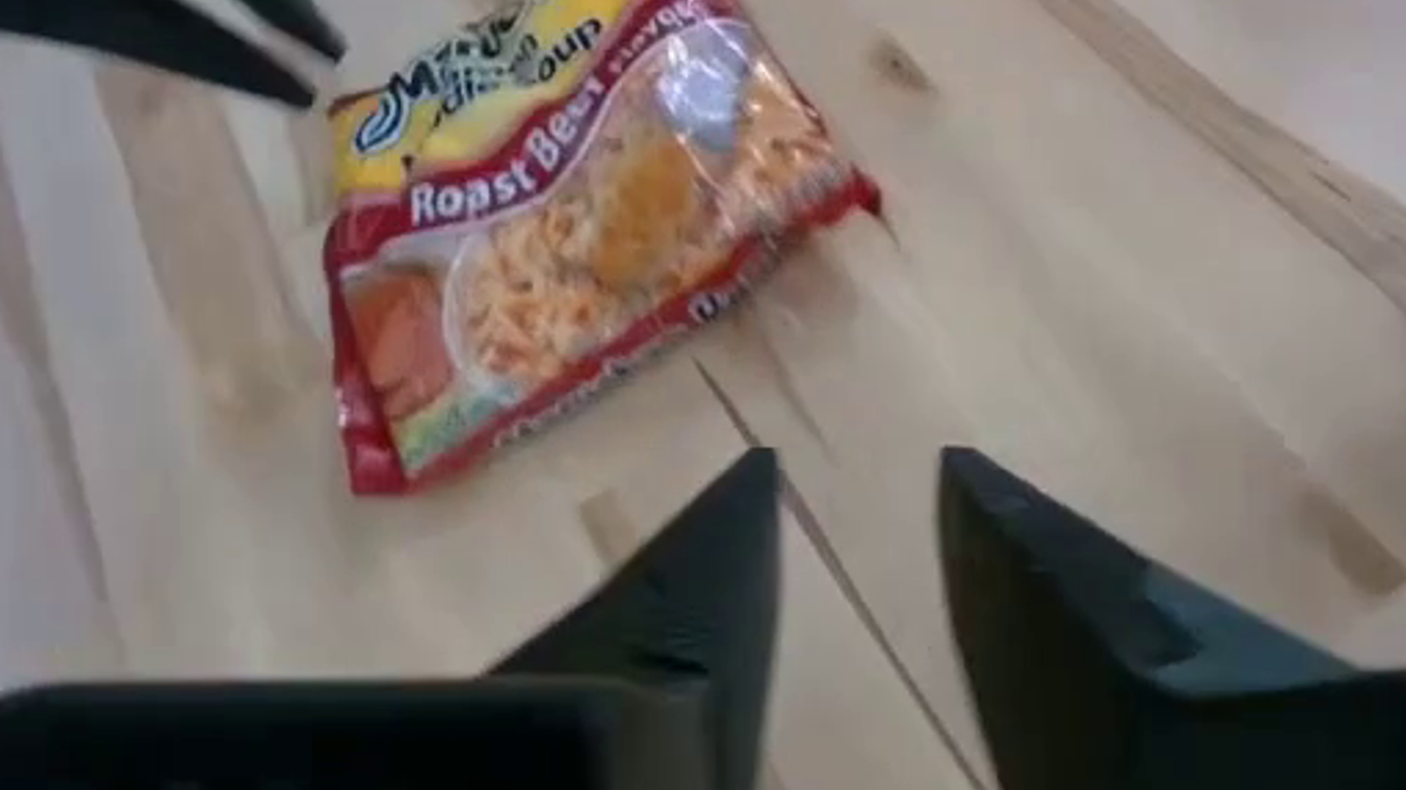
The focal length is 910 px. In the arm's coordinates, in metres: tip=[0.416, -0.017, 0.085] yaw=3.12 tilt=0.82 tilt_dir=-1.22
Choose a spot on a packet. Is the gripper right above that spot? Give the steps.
Packet: pixel (592, 167)
Going straight down, the gripper lands at: (992, 586)
Error right in the picture ≈ -0.078 m
Error up in the picture ≈ 0.094 m
Picture right, in the arm's axes = (cos(yaw), sin(yaw)) = (cos(3.12), sin(3.12)) = (-1.000, 0.022)
Picture up, in the arm's axes = (-sin(yaw), cos(yaw)) = (-0.022, -1.000)
Move = error right × picture right + error up × picture up = -0.078 × (-1.000, 0.022) + 0.094 × (-0.022, -1.000) = (0.076, -0.096) m
Target = tip + move = (0.416, -0.017) + (0.076, -0.096) = (0.492, -0.113) m
Length of the move = √(0.076² + (-0.096)²) = 0.122 m
Lined up (within 0.02 m)? 0.122 ≥ 0.02, so no
